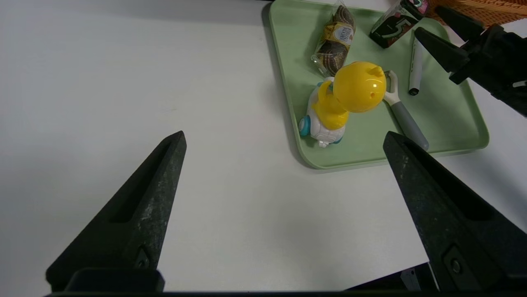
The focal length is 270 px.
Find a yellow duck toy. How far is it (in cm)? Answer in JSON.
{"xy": [355, 96], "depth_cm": 26.6}
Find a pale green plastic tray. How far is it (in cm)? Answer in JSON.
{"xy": [443, 109], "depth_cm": 46.3}
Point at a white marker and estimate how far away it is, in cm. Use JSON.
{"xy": [416, 65], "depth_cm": 45.6}
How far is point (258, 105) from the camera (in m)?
0.347
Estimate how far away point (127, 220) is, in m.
0.075
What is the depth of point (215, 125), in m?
0.319
